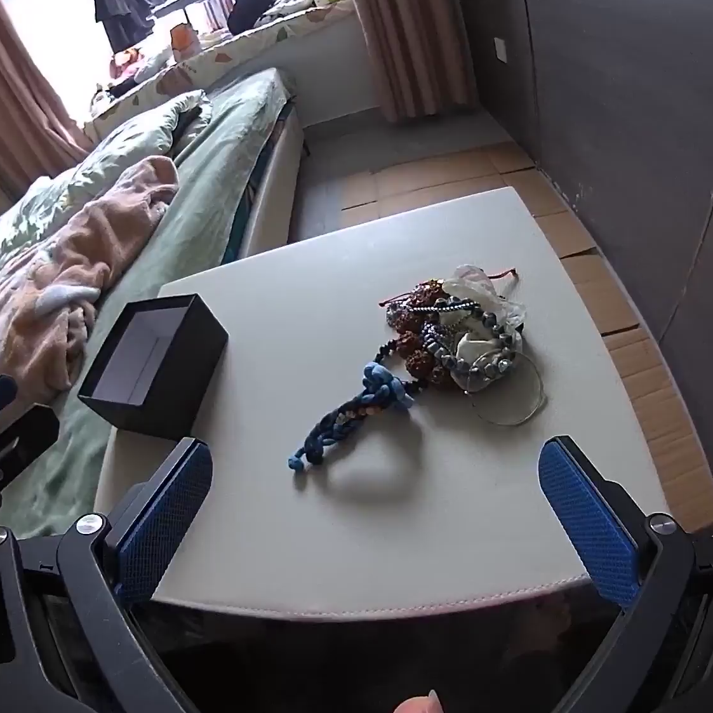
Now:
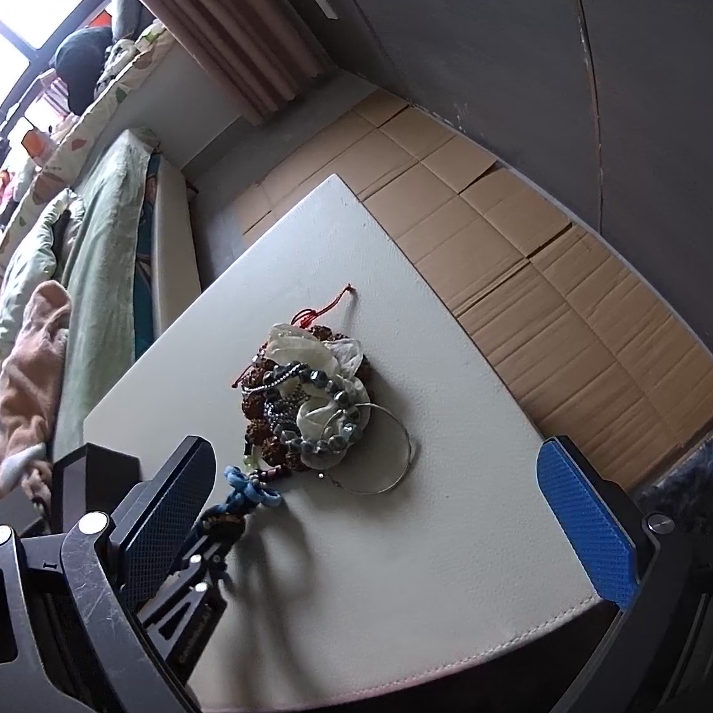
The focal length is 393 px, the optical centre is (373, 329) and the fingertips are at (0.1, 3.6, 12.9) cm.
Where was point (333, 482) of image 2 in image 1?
[471, 404]
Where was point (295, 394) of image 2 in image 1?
[455, 326]
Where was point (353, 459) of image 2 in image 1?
[490, 392]
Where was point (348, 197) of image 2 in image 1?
[519, 204]
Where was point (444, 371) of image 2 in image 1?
[579, 354]
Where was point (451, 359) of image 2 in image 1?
[587, 348]
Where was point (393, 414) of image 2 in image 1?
[536, 368]
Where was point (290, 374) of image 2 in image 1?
[463, 307]
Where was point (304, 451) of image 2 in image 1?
[459, 367]
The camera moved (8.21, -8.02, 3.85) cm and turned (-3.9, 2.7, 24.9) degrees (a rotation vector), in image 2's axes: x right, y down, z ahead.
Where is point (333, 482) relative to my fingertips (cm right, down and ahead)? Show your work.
In image 1: (471, 404)
Lens distortion: small
With the camera's turn undone = (471, 404) rotated by (3.9, -2.7, -24.9) degrees = (468, 333)
Parallax in y = 333 - 482 = -149 px
Pixels from centre = 333 - 329 = 4 px
Depth = (focal length * move down - pixels from centre * move ahead) / parallax = (393 * (-8.02) - 4 * 3.85) / (-149) = (-3151.86 - 15.4) / (-149) = -3167.26 / (-149) = 21.3 cm
Right of the camera ~ -2.3 cm
Down from the camera ~ 8.8 cm
Offset = (right, down, depth) - fingertips = (-2.3, 8.8, 21.3) - (0.1, 3.6, 12.9) = (-2.4, 5.2, 8.4) cm
Between the fingers? no
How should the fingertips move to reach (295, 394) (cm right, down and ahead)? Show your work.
In image 1: (455, 326)
Lens distortion: small
With the camera's turn undone = (455, 326) rotated by (3.9, -2.7, -24.9) degrees = (422, 270)
Parallax in x = 422 - 295 = 127 px
Pixels from centre = 422 - 373 = 49 px
Depth = (focal length * move right - pixels from centre * move ahead) / parallax = (393 * 8.21 - 49 * 3.85) / 127 = (3226.53 - 188.65) / 127 = 3037.88 / 127 = 23.9 cm
Right of the camera ~ -4.9 cm
Down from the camera ~ 4.1 cm
Offset = (right, down, depth) - fingertips = (-4.9, 4.1, 23.9) - (0.1, 3.6, 12.9) = (-5.0, 0.5, 11.0) cm
Between the fingers? no
